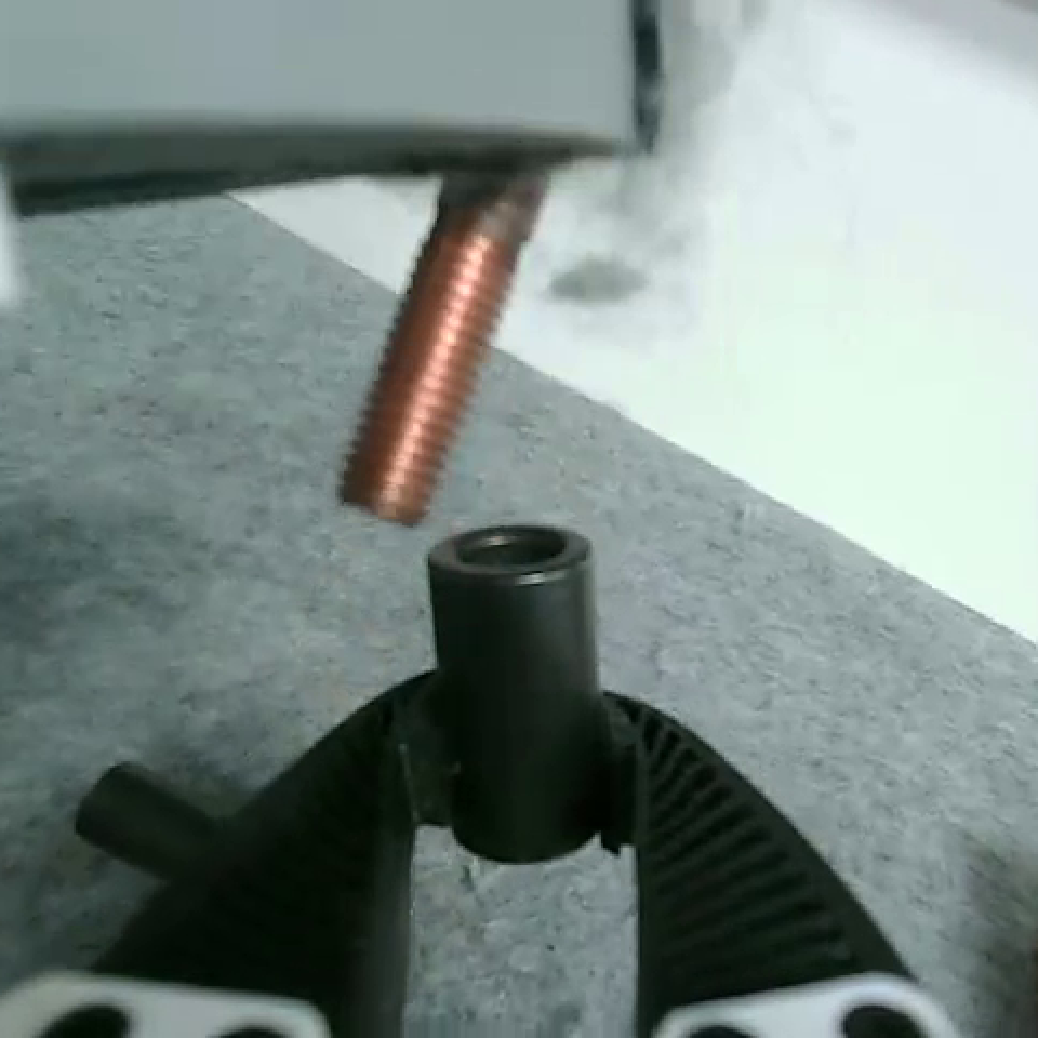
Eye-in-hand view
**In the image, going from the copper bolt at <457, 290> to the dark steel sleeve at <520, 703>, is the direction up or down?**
down

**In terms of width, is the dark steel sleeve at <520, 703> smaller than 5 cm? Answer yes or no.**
yes

